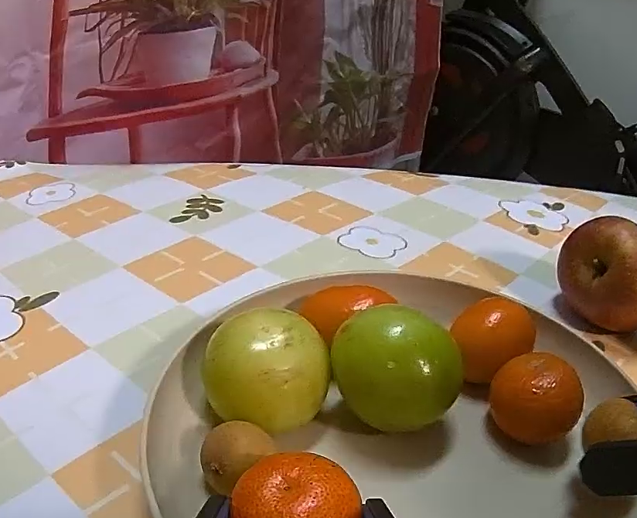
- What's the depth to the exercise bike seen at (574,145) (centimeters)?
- Approximately 124.9 centimeters
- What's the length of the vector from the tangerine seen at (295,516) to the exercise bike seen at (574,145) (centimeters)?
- Approximately 132.0 centimeters
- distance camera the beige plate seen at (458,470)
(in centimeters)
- Approximately 19.8 centimeters
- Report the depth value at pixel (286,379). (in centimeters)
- Approximately 19.0 centimeters
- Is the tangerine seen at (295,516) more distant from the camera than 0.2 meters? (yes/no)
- No
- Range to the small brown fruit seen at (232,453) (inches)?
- Approximately 6.7 inches
